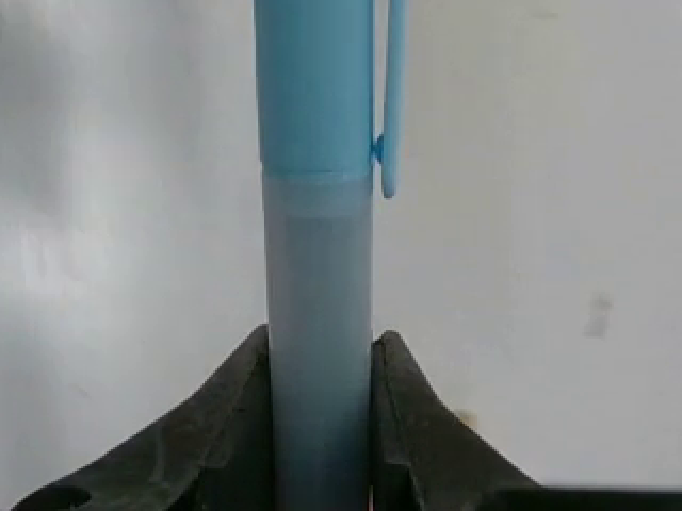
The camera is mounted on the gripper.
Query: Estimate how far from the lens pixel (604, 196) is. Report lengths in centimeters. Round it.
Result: 47 centimeters.
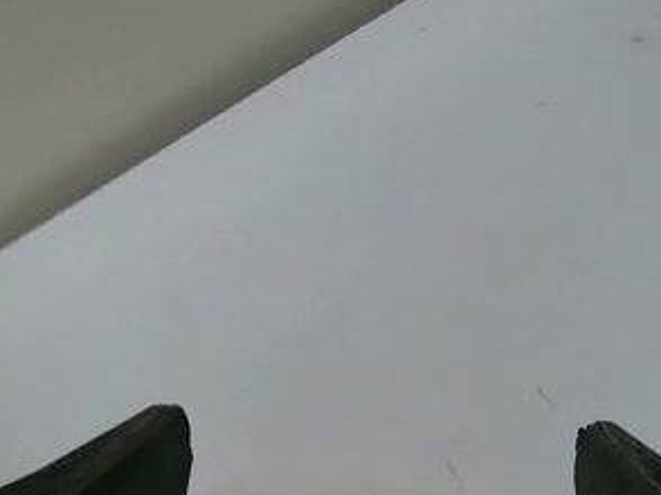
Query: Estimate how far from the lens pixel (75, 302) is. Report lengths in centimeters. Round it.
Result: 59 centimeters.
